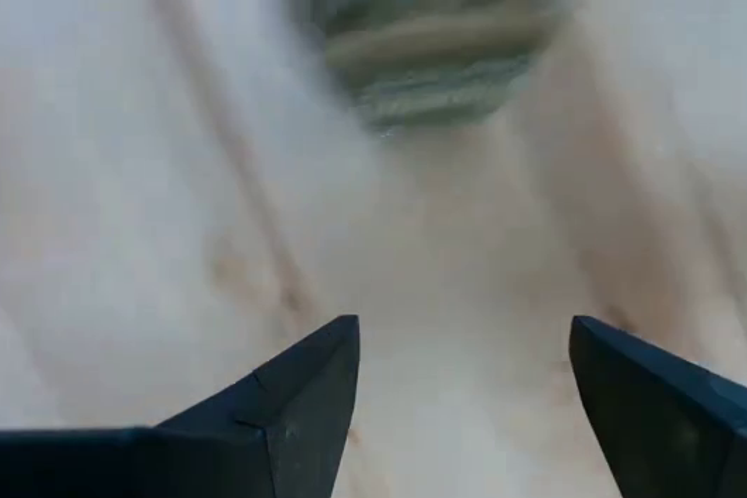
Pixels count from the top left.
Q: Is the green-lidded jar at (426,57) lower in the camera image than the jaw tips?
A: No.
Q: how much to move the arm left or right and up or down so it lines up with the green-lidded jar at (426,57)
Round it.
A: Needs 1cm left and 6cm up to point at the green-lidded jar at (426,57).
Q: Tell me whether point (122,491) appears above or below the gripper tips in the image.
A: In the image, point (122,491) is below the gripper tips.
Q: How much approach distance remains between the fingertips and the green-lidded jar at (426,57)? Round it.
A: Roughly 6cm ahead of the tips.
